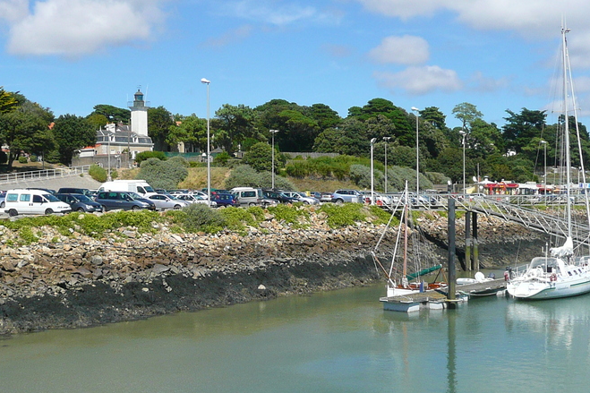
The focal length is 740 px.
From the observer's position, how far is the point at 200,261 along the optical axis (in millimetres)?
36827

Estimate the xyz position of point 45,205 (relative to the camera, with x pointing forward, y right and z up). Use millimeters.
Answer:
(43622, -14798, -551)

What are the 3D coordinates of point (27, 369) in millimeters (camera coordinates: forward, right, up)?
(22819, -8356, -5401)

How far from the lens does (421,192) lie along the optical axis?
59407mm

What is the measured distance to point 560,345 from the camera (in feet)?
92.6

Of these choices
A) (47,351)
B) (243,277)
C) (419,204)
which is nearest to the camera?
(47,351)

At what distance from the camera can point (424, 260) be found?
156ft

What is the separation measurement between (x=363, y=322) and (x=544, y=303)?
1037 cm

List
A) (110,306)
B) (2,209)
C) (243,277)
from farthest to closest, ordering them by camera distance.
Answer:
(2,209), (243,277), (110,306)

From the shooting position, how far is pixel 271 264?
38952 mm

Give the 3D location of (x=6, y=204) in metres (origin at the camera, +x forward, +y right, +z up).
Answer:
(43.79, -17.16, -0.50)

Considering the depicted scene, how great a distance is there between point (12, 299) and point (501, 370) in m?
18.3

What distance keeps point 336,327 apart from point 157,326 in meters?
7.29

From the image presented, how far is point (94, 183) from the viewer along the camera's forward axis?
77.6 m

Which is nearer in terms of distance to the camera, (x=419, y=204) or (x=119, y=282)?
(x=119, y=282)

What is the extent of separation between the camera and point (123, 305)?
30.8 meters

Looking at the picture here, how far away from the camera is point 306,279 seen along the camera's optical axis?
39.2 metres

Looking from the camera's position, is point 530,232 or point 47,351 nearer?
point 47,351

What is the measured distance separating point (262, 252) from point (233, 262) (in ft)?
9.11

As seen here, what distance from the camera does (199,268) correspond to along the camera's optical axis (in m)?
36.1

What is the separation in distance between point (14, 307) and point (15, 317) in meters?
0.55

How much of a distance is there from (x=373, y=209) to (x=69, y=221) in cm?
2339

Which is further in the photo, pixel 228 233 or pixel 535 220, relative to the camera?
pixel 535 220
